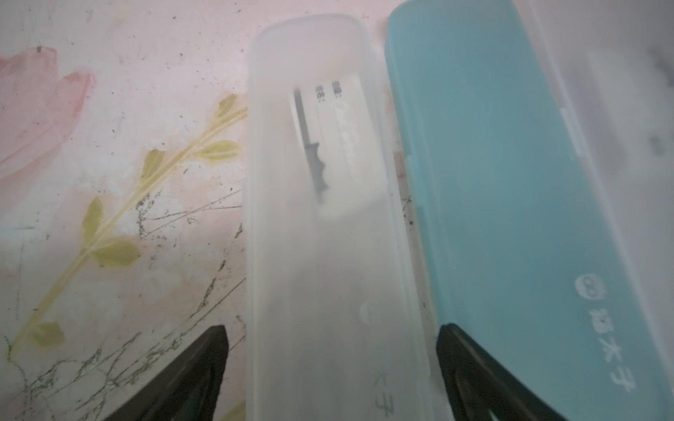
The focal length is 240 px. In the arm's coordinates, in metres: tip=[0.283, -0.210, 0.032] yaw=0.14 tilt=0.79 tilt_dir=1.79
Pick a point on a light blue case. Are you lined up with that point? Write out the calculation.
Light blue case: pixel (530, 282)
Where the gripper would land if lowered vertically: (336, 329)
Offset right in the image ≈ 0.083 m
Offset up in the image ≈ 0.020 m
Image right, in the arm's axes = (cos(yaw), sin(yaw)) = (cos(0.14), sin(0.14)) = (0.990, 0.140)
Image up, in the arm's axes = (-sin(yaw), cos(yaw)) = (-0.140, 0.990)
Move = offset right × image right + offset up × image up = 0.083 × (0.990, 0.140) + 0.020 × (-0.140, 0.990) = (0.079, 0.031) m
New position = tip + move = (0.283, -0.210) + (0.079, 0.031) = (0.362, -0.179) m
Length of the move = √(0.079² + 0.031²) = 0.085 m
Lined up (within 0.02 m)? 0.085 ≥ 0.02, so no
